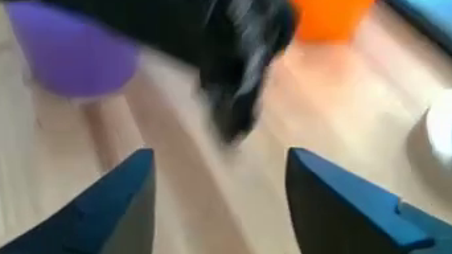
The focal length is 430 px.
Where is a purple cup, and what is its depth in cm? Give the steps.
Position in the image: (79, 58)
Opposite edges: (12, 29), (125, 82)
Apparent size = sqrt((125 - 12)^2 + (82 - 29)^2) = 125 px
True size: about 11.4 cm
Distance from the camera = focal length * true size / apparent size = 430 * 11.4 / 125 = 39.2 cm
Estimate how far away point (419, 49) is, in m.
0.509
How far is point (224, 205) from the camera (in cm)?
34.6
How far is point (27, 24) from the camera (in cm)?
35.0
